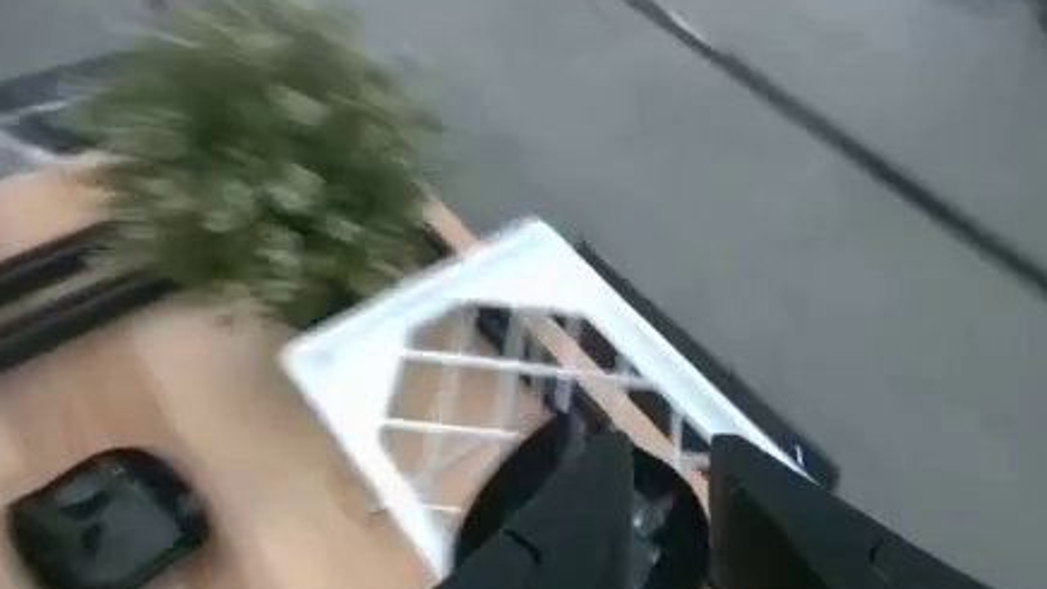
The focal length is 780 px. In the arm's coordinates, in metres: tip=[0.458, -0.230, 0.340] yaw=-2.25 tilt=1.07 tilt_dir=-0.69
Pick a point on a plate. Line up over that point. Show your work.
Plate: at (666, 575)
Where the gripper would land: below the image
Error right in the image ≈ 0.017 m
Error up in the image ≈ 0.052 m
Image right, in the arm's axes = (cos(yaw), sin(yaw)) = (cos(-2.25), sin(-2.25)) = (-0.628, -0.778)
Image up, in the arm's axes = (-sin(yaw), cos(yaw)) = (0.778, -0.628)
Move = error right · image right + error up · image up = 0.017 · (-0.628, -0.778) + 0.052 · (0.778, -0.628) = (0.030, -0.046) m
New position = tip + move = (0.458, -0.230) + (0.030, -0.046) = (0.488, -0.276) m
Length of the move = √(0.030² + (-0.046)²) = 0.055 m
Lined up to begin with (within 0.02 m)? 0.055 ≥ 0.02, so no
